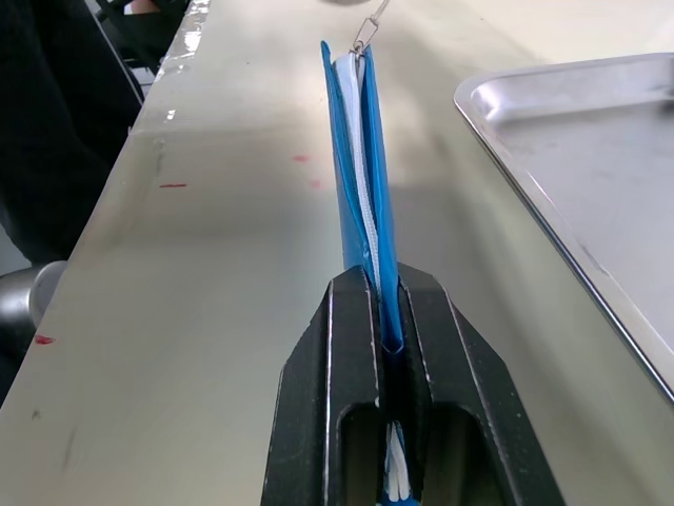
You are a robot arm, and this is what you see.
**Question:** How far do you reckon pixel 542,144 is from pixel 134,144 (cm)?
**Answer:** Looks like 27.3 centimeters.

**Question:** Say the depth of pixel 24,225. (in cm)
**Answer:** Pixel 24,225 sits about 74.2 centimeters away.

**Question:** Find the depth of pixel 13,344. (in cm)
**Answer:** 31.3 centimeters, roughly.

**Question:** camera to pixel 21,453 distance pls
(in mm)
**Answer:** Estimated at 139 millimeters.

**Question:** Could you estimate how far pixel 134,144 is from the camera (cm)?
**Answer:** It's about 28.5 centimeters away.

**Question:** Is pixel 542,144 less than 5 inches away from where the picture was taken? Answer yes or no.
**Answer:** No.

